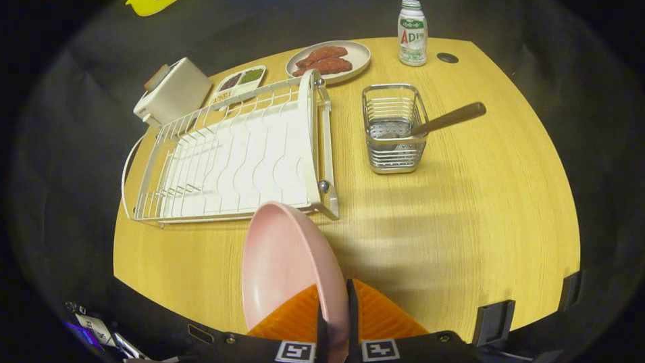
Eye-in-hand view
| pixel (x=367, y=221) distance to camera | 28.6 cm. |
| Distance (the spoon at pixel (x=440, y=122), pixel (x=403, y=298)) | 23.4 cm. |
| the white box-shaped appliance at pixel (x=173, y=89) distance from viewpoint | 41.8 cm. |
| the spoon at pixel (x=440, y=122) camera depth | 17.8 cm. |
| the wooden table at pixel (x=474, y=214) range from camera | 24.4 cm. |
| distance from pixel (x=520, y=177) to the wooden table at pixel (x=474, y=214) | 11.8 cm. |
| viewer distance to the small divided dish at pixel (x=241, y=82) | 50.1 cm. |
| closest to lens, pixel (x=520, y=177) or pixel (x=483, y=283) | Pixel (x=483, y=283). |
